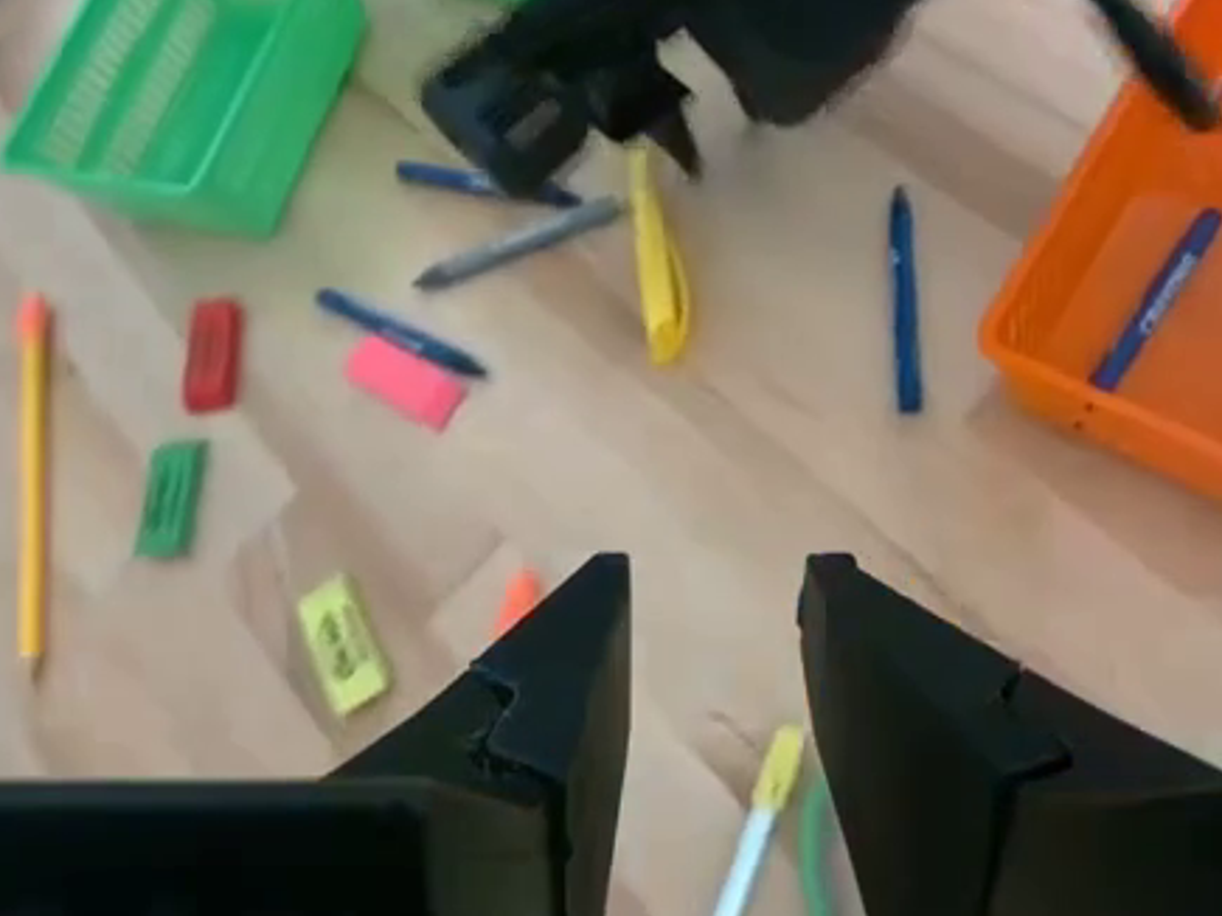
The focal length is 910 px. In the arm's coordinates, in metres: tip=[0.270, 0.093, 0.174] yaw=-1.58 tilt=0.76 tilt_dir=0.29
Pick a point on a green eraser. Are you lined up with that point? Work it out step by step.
Green eraser: pixel (175, 470)
Going straight down, the gripper lands at: (839, 706)
Offset right in the picture ≈ -0.257 m
Offset up in the picture ≈ 0.094 m
Picture right, in the arm's axes = (cos(yaw), sin(yaw)) = (cos(-1.58), sin(-1.58)) = (-0.009, -1.000)
Picture up, in the arm's axes = (-sin(yaw), cos(yaw)) = (1.000, -0.009)
Move = offset right · picture right + offset up · picture up = -0.257 · (-0.009, -1.000) + 0.094 · (1.000, -0.009) = (0.096, 0.256) m
Goal = tip + move = (0.270, 0.093) + (0.096, 0.256) = (0.366, 0.349) m
Length of the move = √(0.096² + 0.256²) = 0.273 m
Lined up (within 0.02 m)? 0.273 ≥ 0.02, so no
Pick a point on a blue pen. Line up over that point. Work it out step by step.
Blue pen: pixel (1167, 285)
Going straight down, the gripper lands at: (839, 706)
Offset right in the picture ≈ 0.115 m
Offset up in the picture ≈ 0.130 m
Picture right, in the arm's axes = (cos(yaw), sin(yaw)) = (cos(-1.58), sin(-1.58)) = (-0.009, -1.000)
Picture up, in the arm's axes = (-sin(yaw), cos(yaw)) = (1.000, -0.009)
Move = offset right · picture right + offset up · picture up = 0.115 · (-0.009, -1.000) + 0.130 · (1.000, -0.009) = (0.129, -0.116) m
Goal = tip + move = (0.270, 0.093) + (0.129, -0.116) = (0.399, -0.023) m
Length of the move = √(0.129² + (-0.116)²) = 0.173 m
Already lined up (within 0.02 m)? 0.173 ≥ 0.02, so no
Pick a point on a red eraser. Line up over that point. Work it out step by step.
Red eraser: pixel (386, 369)
Going straight down, the gripper lands at: (839, 706)
Offset right in the picture ≈ -0.168 m
Offset up in the picture ≈ 0.130 m
Picture right, in the arm's axes = (cos(yaw), sin(yaw)) = (cos(-1.58), sin(-1.58)) = (-0.009, -1.000)
Picture up, in the arm's axes = (-sin(yaw), cos(yaw)) = (1.000, -0.009)
Move = offset right · picture right + offset up · picture up = -0.168 · (-0.009, -1.000) + 0.130 · (1.000, -0.009) = (0.132, 0.167) m
Goal = tip + move = (0.270, 0.093) + (0.132, 0.167) = (0.402, 0.260) m
Length of the move = √(0.132² + 0.167²) = 0.213 m
Already lined up (within 0.02 m)? 0.213 ≥ 0.02, so no
